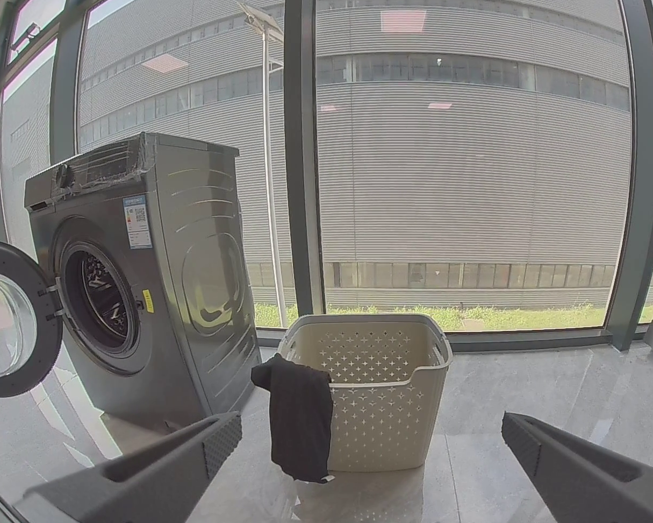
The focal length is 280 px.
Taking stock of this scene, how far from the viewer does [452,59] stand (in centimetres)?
82.2

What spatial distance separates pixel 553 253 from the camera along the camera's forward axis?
0.94 m

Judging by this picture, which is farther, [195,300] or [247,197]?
[247,197]

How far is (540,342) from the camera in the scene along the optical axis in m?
1.00

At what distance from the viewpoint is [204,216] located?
72.0cm

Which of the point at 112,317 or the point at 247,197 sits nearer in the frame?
the point at 112,317

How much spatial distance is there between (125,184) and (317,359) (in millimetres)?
658

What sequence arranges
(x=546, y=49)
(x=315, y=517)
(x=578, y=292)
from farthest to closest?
(x=578, y=292) → (x=546, y=49) → (x=315, y=517)

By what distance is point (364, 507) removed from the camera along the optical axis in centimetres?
51.2

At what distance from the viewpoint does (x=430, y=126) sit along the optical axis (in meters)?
0.91

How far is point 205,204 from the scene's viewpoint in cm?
72.1

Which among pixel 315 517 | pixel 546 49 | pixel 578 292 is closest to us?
pixel 315 517

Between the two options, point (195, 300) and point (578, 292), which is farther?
point (578, 292)

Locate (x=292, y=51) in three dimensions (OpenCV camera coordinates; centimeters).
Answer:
(-13.9, -73.2, 85.1)

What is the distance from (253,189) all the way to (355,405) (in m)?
0.91

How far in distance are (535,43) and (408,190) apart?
0.81 metres

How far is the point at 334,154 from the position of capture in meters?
1.01

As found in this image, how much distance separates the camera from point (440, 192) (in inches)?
38.24

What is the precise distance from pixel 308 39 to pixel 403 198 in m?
0.68

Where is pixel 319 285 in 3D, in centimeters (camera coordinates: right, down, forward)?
(-2.9, 9.6, 113.1)

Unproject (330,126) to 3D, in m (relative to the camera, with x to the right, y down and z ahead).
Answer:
(0.005, -0.499, 0.984)

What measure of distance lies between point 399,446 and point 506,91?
121.6 centimetres

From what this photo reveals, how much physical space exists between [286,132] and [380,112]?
0.34 metres
